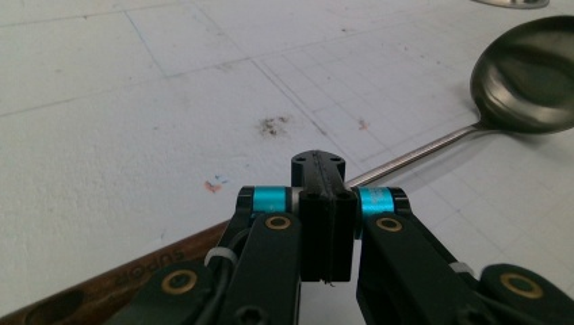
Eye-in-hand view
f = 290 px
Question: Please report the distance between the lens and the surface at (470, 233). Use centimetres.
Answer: 13.8

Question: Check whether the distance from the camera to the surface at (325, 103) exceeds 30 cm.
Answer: nope

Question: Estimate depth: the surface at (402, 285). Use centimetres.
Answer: 5.3

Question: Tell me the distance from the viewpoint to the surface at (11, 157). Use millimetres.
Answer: 146

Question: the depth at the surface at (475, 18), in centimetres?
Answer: 32.9

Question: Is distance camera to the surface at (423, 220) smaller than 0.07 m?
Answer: nope

